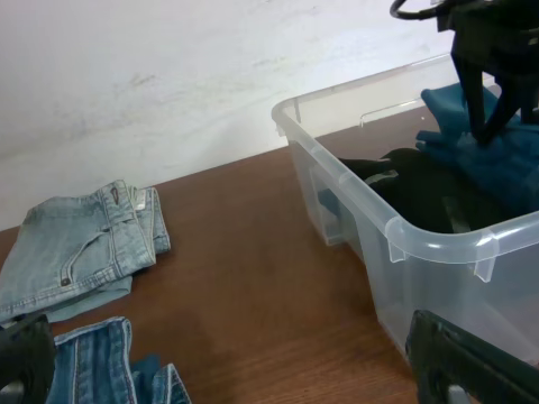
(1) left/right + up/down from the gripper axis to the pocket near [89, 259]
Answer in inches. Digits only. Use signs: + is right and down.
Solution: (-6.5, 6.7)
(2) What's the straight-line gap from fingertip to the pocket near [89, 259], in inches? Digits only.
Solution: 14.3
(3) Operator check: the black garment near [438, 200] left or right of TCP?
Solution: right
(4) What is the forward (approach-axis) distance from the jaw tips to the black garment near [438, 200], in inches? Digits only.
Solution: 7.7
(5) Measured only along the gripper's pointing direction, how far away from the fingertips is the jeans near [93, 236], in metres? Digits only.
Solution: 0.335
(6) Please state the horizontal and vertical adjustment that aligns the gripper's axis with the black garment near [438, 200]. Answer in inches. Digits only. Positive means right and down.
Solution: (6.6, 2.2)
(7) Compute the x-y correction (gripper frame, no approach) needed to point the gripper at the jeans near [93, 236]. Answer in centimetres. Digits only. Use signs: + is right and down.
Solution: (-18.2, 17.5)
